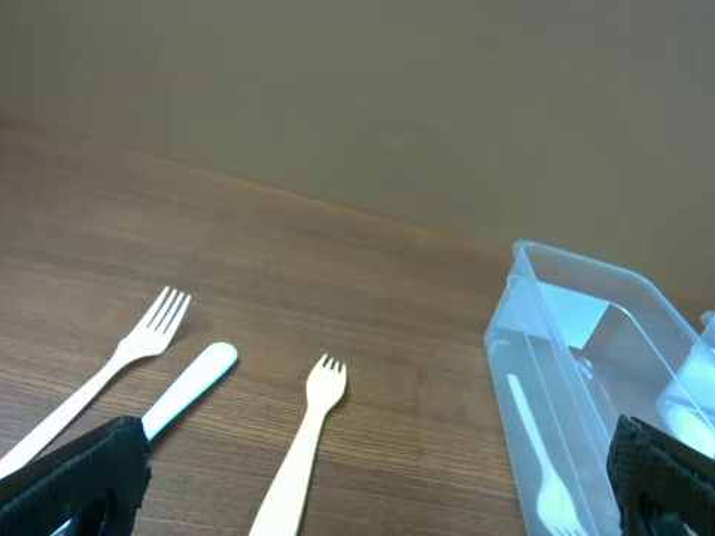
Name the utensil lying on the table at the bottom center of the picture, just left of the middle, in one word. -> Fork
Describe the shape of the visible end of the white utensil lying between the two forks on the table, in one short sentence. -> It is flat and elongated with a rounded tip.
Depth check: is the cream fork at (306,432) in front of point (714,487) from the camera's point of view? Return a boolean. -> false
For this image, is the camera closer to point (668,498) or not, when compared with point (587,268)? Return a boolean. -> true
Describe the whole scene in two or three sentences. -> Pale plastic-looking cutlery, including forks, lies on a brown wood-grain table in front of a plain wall. On the right are clear containers, one with a white fork inside. Dark gripper fingers show at the lower left and lower right edges.
